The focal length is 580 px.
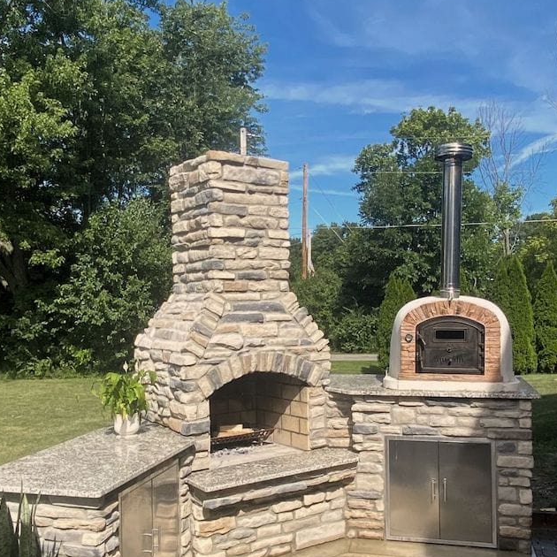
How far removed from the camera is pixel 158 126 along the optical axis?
15851 millimetres

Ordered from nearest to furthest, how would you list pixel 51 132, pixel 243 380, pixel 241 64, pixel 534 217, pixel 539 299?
pixel 243 380 → pixel 51 132 → pixel 539 299 → pixel 241 64 → pixel 534 217

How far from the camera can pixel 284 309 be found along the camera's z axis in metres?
5.17

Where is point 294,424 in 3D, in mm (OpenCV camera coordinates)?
(156, 1392, 5459)

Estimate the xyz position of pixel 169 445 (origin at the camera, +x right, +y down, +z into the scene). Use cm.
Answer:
(-82, 125, 431)

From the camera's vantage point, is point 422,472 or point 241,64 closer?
point 422,472

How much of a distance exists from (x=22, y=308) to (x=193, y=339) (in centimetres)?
1025

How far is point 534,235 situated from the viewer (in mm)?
22472

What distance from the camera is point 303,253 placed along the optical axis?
1993cm

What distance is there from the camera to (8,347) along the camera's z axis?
1397 centimetres

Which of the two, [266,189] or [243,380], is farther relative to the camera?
[243,380]

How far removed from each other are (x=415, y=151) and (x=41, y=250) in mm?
11993

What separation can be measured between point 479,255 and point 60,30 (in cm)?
1269

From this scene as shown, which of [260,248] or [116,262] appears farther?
[116,262]

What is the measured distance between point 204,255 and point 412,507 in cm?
284

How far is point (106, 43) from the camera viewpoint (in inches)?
518

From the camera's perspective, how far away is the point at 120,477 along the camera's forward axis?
3.50 metres

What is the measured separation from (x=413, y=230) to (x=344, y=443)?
13.4 m

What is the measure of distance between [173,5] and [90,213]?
7.00 meters

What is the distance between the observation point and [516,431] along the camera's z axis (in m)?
4.74

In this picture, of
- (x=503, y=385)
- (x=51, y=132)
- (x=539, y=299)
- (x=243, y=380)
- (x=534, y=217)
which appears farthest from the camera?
(x=534, y=217)

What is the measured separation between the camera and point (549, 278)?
13.9 meters

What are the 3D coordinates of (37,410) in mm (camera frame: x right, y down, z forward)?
(-4165, 2288, 9990)
